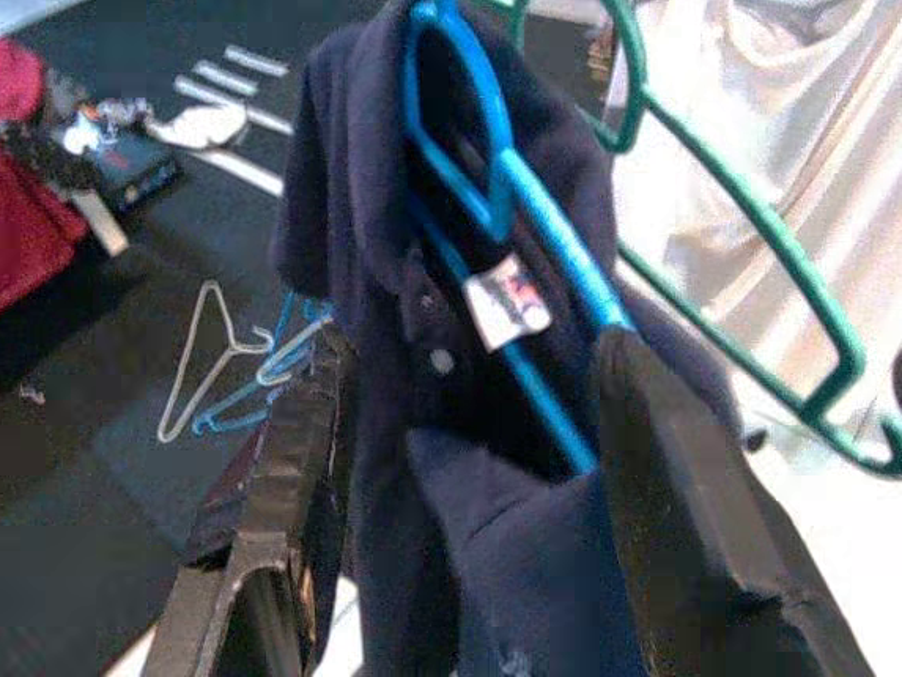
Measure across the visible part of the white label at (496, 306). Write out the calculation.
True span: about 2.5 cm
Endpoints: (474, 318), (535, 288)
Span in pixels = sqrt((535 - 474)^2 + (318 - 288)^2) = 68 px
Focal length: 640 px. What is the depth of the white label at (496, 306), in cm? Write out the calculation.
Depth = focal length * true span / span in pixels = 640 * 2.5 / 68 = 23.5 cm
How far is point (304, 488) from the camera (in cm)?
6.8
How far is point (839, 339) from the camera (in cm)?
18.8
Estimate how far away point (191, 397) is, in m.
1.076
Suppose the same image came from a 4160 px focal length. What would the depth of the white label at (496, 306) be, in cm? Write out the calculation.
Depth = focal length * true span / span in pixels = 4160 * 2.5 / 68 = 152.9 cm
